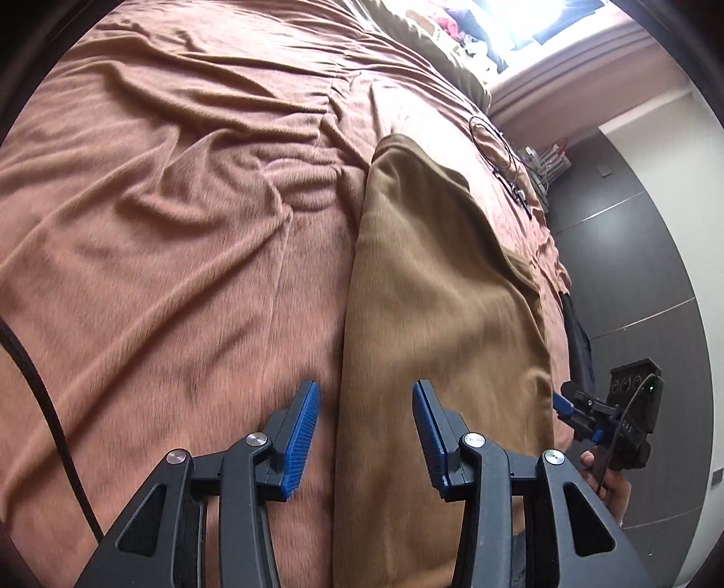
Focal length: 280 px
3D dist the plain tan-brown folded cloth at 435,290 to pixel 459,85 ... 110.3 cm
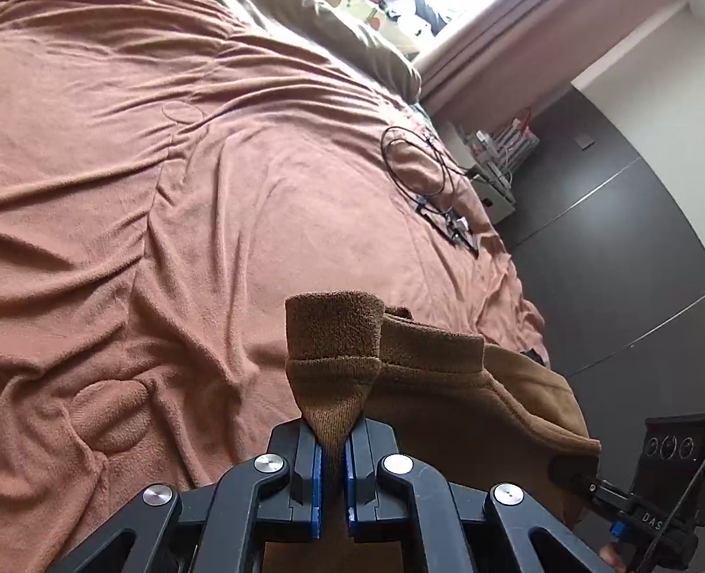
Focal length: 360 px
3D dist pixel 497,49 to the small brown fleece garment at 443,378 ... 169.4 cm
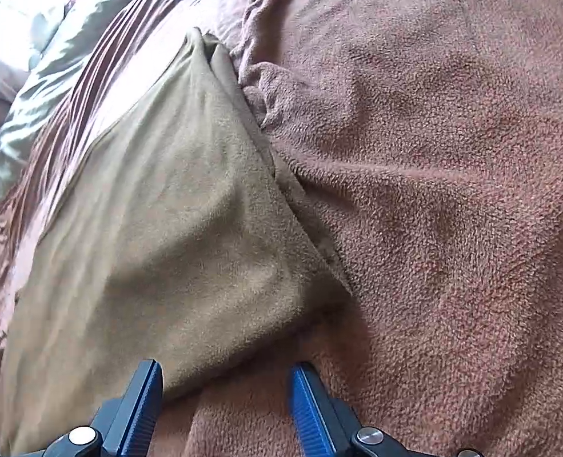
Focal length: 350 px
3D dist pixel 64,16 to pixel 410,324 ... 183.1 cm
